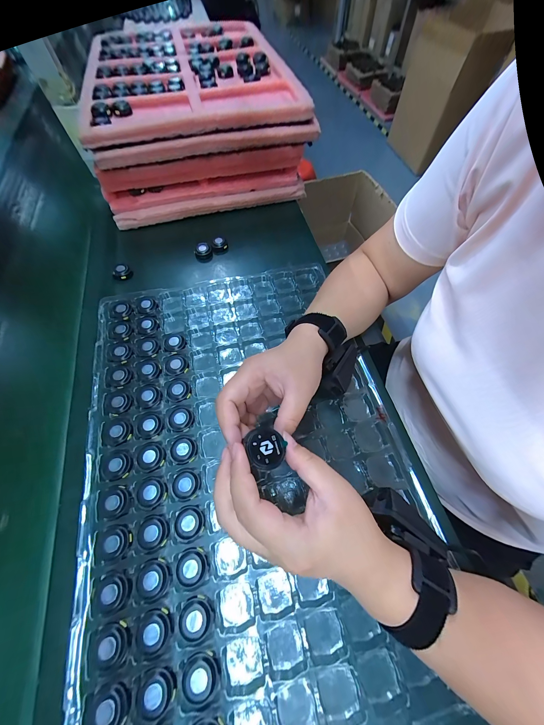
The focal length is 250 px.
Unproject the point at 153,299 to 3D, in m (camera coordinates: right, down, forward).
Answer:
(-0.185, -0.099, 0.395)

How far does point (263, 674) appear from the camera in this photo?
215 mm

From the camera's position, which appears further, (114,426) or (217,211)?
(217,211)

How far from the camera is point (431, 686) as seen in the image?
0.22 meters

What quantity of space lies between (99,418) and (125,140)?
43.4 centimetres

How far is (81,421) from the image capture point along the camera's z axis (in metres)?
0.33

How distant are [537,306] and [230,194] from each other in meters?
0.50

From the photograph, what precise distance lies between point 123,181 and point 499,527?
0.78 meters

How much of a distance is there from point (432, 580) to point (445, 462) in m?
0.19

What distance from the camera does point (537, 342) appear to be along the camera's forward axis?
188mm

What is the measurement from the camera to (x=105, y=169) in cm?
41.9

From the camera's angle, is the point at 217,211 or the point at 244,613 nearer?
the point at 244,613

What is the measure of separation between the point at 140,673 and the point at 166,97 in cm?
77.5

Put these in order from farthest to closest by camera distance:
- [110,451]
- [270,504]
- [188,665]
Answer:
[110,451]
[188,665]
[270,504]

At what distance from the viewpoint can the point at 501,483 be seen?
0.23 m

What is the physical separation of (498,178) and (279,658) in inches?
16.78

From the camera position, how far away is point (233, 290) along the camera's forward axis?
1.355 ft

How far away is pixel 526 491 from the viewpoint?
0.21m

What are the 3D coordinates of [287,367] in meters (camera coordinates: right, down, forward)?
(0.014, 0.004, 0.221)

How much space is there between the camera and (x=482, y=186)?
195 millimetres

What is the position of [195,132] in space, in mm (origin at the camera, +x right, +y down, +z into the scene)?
(-124, -373, 411)

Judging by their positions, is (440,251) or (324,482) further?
(440,251)

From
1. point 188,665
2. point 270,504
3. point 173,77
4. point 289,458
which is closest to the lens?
point 270,504
